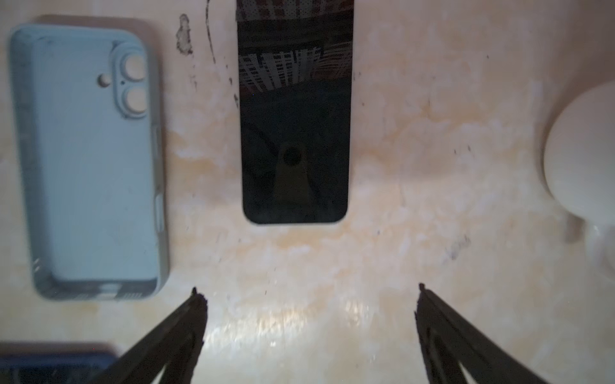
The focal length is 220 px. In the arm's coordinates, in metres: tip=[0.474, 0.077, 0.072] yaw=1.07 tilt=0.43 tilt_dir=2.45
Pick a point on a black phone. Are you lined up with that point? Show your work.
Black phone: at (293, 36)
Spot straight below the gripper: (301, 256)
Gap right in the image ≈ -0.005 m
Gap up in the image ≈ 0.135 m
Image right, in the arm's axes = (cos(yaw), sin(yaw)) = (cos(1.07), sin(1.07)) = (0.480, 0.877)
Image up, in the arm's axes = (-sin(yaw), cos(yaw)) = (-0.877, 0.480)
Move = gap right × image right + gap up × image up = -0.005 × (0.480, 0.877) + 0.135 × (-0.877, 0.480) = (-0.121, 0.060) m
Goal = tip + move = (0.474, 0.077) + (-0.121, 0.060) = (0.353, 0.137) m
Distance to move = √((-0.121)² + 0.060²) = 0.135 m
Lined up (within 0.02 m)? 0.135 ≥ 0.02, so no
